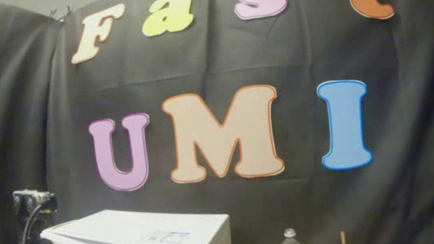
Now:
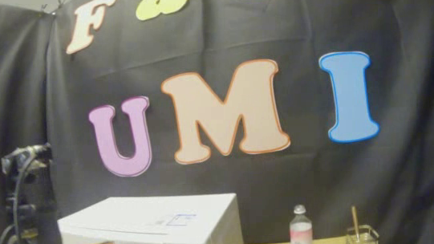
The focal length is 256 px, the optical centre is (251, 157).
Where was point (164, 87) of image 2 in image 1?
[165, 106]
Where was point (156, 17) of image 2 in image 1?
[162, 34]
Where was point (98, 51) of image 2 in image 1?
[102, 63]
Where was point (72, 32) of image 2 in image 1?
[79, 42]
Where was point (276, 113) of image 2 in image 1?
[272, 138]
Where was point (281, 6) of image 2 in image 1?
[283, 31]
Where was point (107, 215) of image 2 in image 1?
[101, 227]
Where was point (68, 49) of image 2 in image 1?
[73, 58]
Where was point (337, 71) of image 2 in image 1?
[333, 100]
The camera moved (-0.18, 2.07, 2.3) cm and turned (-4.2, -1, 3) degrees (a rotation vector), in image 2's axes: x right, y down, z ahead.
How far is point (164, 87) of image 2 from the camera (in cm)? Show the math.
Match in image 1: (165, 106)
Lens distortion: too large to triangulate
Estimated depth ~ 76.7 cm
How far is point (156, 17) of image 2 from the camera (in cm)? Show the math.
Match in image 1: (162, 34)
Lens distortion: too large to triangulate
Estimated depth ~ 74.0 cm
